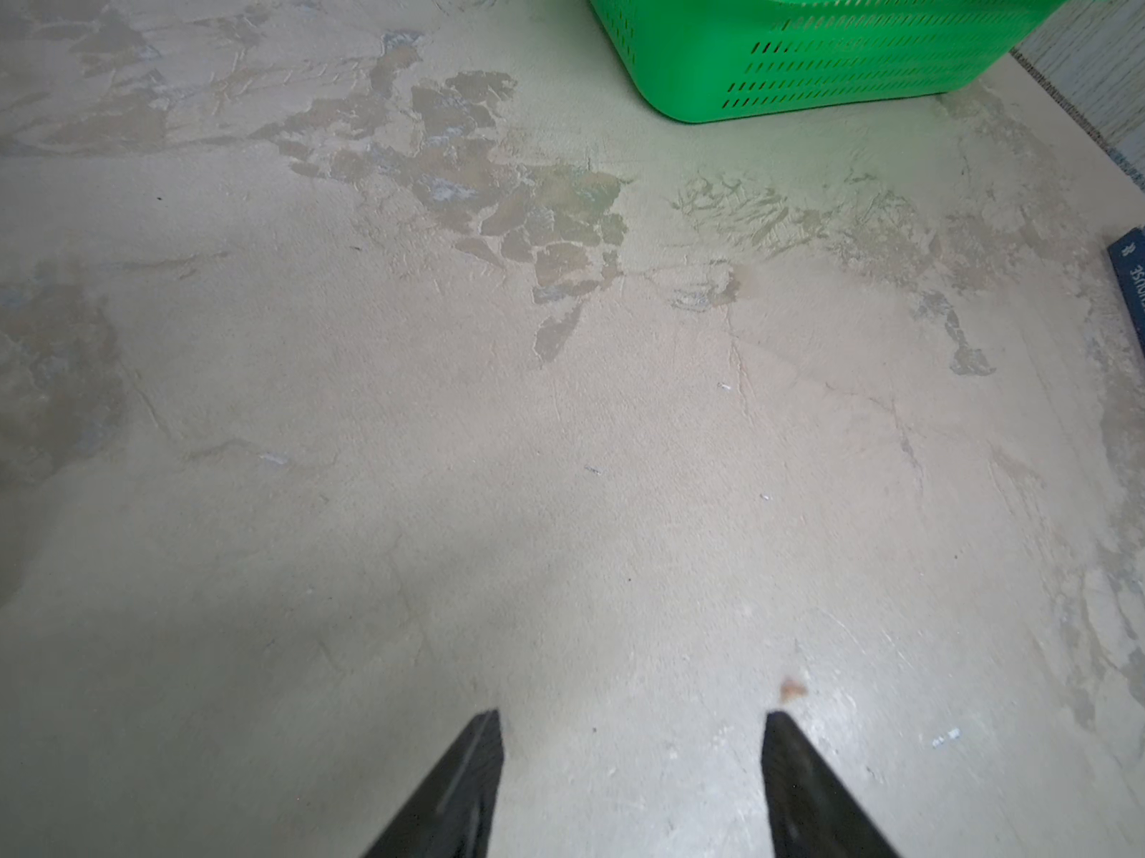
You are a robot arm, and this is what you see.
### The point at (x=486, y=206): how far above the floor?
It's 0 millimeters up.

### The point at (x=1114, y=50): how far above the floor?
Its height is 29 millimeters.

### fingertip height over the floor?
I'd estimate 93 millimeters.

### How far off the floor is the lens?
It's 196 millimeters up.

